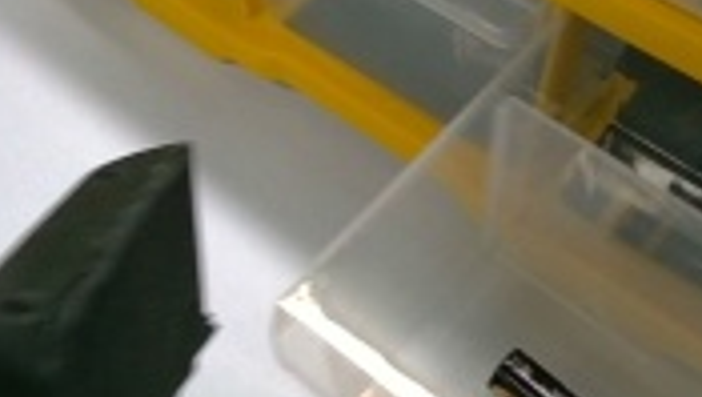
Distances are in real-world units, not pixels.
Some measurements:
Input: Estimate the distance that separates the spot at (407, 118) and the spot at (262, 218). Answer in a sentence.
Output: It's about 2.4 inches.
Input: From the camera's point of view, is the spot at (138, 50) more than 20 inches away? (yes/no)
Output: no
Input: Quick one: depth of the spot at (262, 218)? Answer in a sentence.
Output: That's 11.9 inches.
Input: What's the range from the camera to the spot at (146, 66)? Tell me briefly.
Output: Roughly 13.5 inches.
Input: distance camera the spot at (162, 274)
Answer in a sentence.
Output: It's about 3.4 inches away.
